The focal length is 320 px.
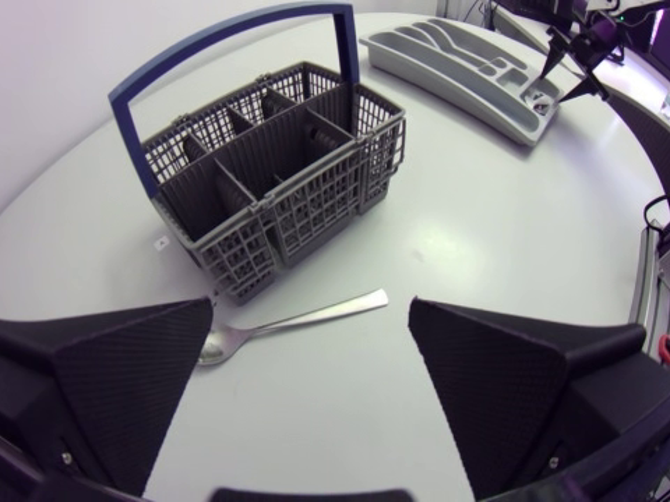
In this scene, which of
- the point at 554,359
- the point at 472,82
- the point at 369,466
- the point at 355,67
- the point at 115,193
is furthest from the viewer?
the point at 472,82

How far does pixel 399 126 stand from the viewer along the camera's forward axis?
26.8cm

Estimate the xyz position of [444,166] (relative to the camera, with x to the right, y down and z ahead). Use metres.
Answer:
(0.145, -0.108, 0.388)

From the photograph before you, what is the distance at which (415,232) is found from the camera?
1.106ft

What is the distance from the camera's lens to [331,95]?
0.28m

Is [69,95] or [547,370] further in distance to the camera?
[69,95]

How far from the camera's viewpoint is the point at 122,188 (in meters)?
0.38

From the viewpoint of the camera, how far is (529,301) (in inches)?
11.49

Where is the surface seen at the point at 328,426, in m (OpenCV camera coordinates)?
(-0.003, 0.148, 0.239)

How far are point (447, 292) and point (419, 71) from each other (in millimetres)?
371

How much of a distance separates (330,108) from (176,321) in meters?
0.27

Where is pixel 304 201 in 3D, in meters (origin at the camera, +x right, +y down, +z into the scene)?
(-0.023, -0.038, 0.239)

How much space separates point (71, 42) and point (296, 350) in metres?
0.62

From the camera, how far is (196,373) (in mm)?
258

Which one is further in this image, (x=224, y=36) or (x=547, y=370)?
(x=224, y=36)

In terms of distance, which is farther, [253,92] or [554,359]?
[253,92]

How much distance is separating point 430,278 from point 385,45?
480mm

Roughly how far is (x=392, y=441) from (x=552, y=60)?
625 mm

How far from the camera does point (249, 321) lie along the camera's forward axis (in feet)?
0.94

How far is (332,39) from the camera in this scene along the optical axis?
1.974 feet

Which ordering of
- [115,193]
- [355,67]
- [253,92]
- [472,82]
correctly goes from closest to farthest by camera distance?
1. [355,67]
2. [253,92]
3. [115,193]
4. [472,82]

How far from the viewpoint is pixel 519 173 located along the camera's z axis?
387mm

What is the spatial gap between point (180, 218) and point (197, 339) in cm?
18.7
